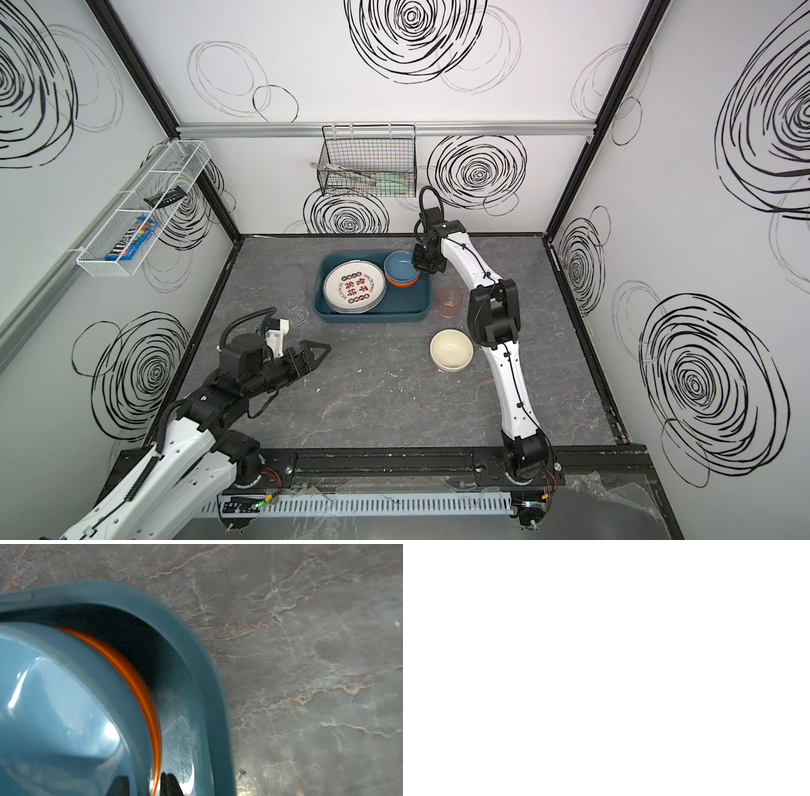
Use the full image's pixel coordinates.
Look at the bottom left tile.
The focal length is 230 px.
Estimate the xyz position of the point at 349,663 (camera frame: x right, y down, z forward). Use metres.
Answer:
(0.075, -0.004, 0.146)

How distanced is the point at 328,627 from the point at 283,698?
0.143 feet

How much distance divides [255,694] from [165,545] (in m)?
0.102

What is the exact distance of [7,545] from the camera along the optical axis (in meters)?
0.145

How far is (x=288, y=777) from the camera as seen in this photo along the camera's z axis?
6.53 inches

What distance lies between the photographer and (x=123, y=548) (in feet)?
0.459

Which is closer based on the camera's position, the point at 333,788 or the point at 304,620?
the point at 304,620

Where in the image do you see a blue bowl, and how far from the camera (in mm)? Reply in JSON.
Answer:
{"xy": [20, 721], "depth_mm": 113}

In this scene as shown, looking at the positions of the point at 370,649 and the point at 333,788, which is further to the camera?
the point at 333,788

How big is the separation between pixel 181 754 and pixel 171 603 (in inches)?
3.81

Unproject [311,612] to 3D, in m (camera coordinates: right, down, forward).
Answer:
(0.056, -0.030, 0.142)

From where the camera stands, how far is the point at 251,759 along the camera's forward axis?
0.166 meters

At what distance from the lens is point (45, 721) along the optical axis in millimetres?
117

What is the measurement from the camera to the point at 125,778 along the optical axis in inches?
3.41

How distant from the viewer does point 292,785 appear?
16.7 cm

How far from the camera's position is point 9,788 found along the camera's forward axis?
0.112 metres

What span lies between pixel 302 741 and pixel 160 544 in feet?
0.462

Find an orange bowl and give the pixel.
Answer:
[143, 692]
